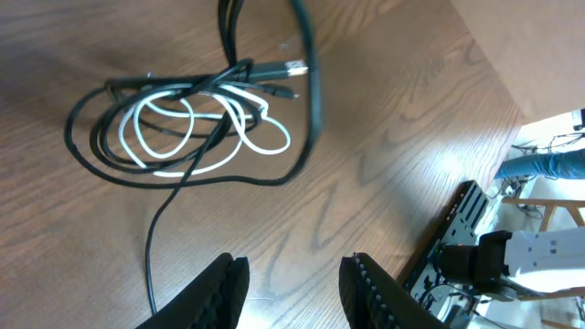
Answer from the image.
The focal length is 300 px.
> How far into the scene is the spot at pixel x=265, y=242, counting from the camera, in cm? A rough figure will do. Say it as you would aloud.
Forty-one centimetres.
> Find the depth of the spot at pixel x=249, y=167. Measure in cm. A rough figure will do. Say it as you would aloud.
Forty-two centimetres.
> please estimate depth for the spot at pixel x=322, y=125
Measure in cm. A rough figure will do. Say it as you would aloud.
Forty-nine centimetres.
